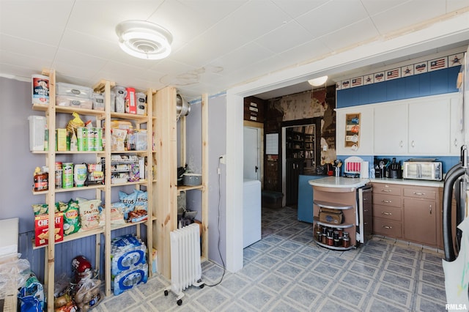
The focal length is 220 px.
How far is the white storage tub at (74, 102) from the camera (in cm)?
211.9
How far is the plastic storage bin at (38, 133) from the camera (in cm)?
194.5
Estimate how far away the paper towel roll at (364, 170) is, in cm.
372.6
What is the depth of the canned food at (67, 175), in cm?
210.0
